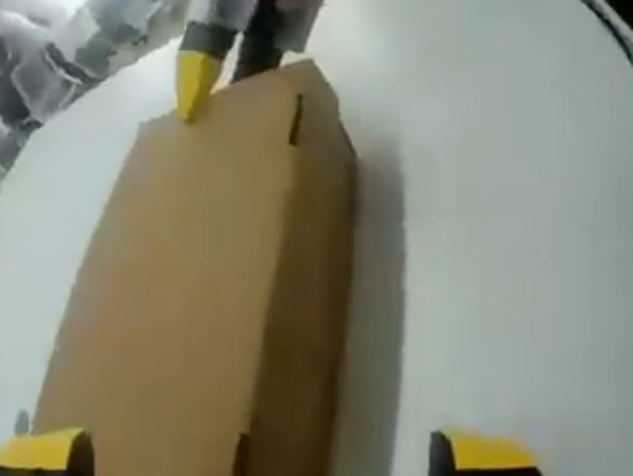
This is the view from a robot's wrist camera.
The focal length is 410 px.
What's the camera's distance to the closed brown shoe box @ (x=212, y=350)? I need it in cm. No need to be exact.
16
Estimate the real-world distance between the white table @ (x=542, y=234) and pixel (x=488, y=432). I need it in cm. No need to be exact.
12
Is the white table @ (x=542, y=234) in front of pixel (x=33, y=160), as seen from the camera? Answer yes or no.
yes
